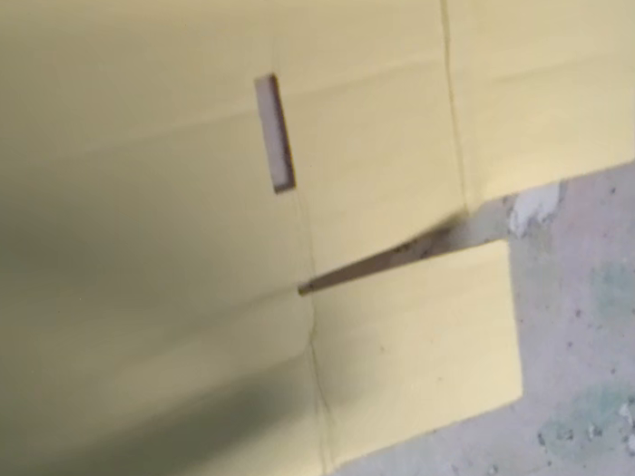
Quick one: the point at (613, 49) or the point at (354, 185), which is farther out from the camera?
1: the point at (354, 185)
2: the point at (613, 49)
2
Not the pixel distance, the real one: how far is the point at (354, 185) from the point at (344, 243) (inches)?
0.4 inches.
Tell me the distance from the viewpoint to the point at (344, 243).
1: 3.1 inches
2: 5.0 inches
2
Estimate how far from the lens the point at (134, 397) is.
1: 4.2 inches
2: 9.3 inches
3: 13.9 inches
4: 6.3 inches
1
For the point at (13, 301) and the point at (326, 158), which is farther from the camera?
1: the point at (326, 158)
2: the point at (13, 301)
1
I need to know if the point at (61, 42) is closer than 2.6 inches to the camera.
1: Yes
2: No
2
